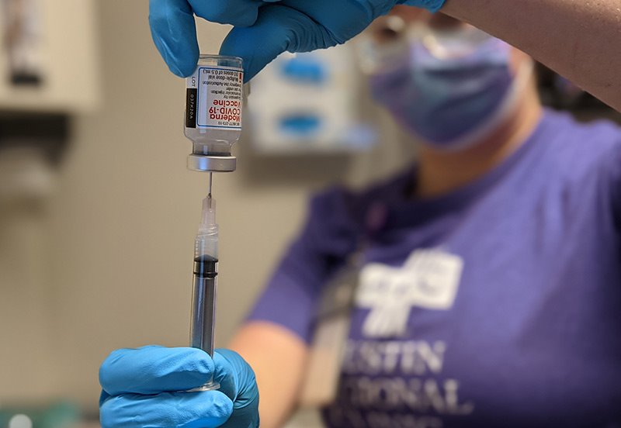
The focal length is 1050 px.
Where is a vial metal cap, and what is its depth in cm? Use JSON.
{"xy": [212, 163], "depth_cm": 42.5}
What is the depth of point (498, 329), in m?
0.610
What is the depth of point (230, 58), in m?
0.427
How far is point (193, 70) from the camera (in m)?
0.428
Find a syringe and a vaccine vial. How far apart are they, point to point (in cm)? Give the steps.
Syringe: at (206, 283), depth: about 43.5 cm
Vaccine vial: at (214, 112), depth: about 42.2 cm
Difference across the image: about 7.0 cm
Depth difference = 43.5 - 42.2 = 1.3 cm
Distance = sqrt(difference across the image^2 + depth difference^2) = sqrt(7.0^2 + 1.3^2) = 7.1 cm
